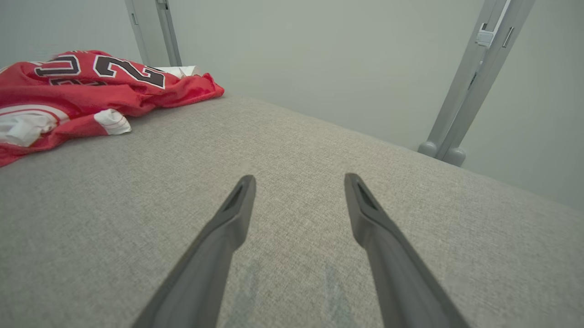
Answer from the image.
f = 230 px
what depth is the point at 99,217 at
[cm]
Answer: approximately 16.1 centimetres
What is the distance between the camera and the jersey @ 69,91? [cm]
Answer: approximately 23.5 centimetres
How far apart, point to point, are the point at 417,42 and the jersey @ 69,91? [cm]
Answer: approximately 57.6 centimetres
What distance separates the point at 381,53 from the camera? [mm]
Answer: approximately 501 millimetres
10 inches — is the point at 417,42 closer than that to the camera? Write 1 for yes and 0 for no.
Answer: 0
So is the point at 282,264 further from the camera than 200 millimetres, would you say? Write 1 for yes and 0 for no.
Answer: 0
